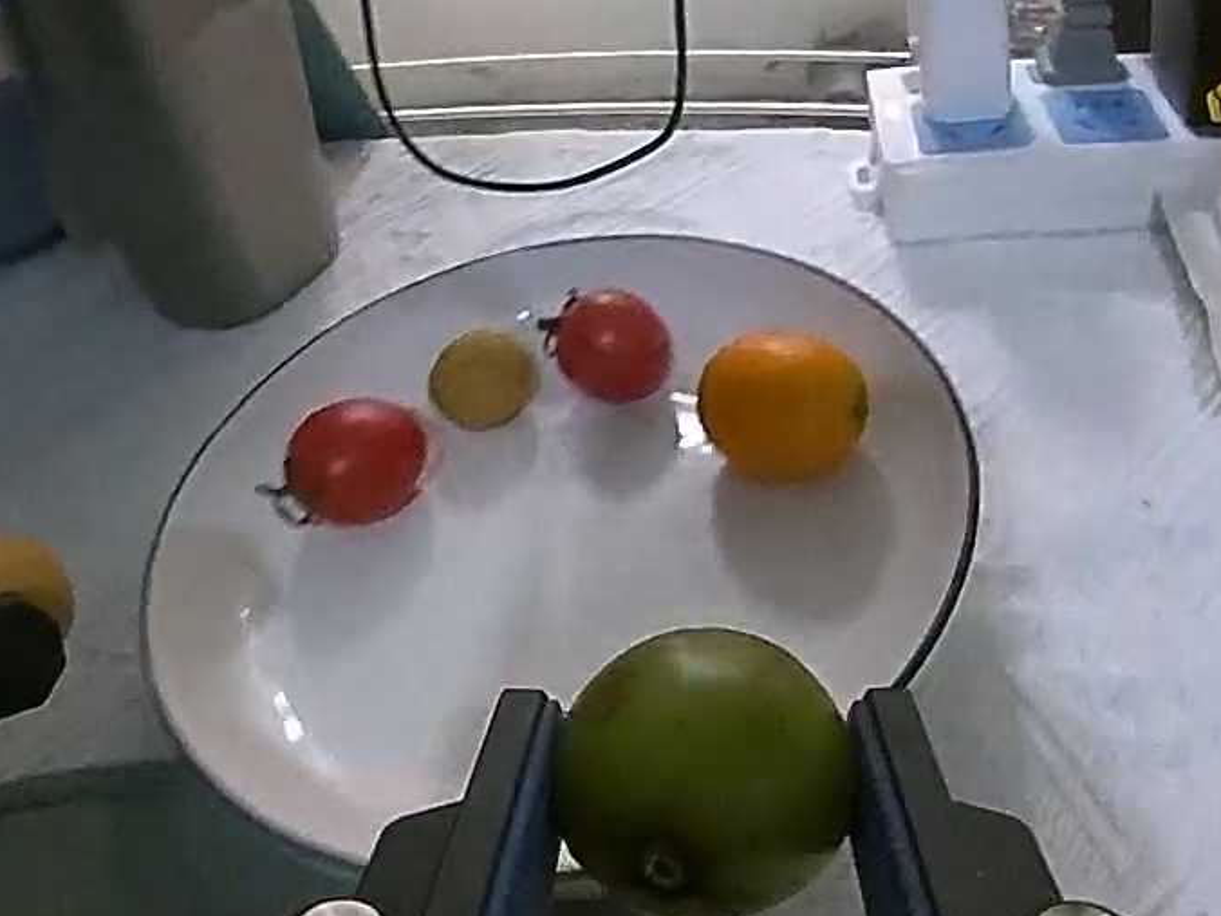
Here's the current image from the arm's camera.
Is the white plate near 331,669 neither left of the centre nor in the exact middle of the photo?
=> no
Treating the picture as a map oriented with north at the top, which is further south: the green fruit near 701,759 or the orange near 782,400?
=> the green fruit
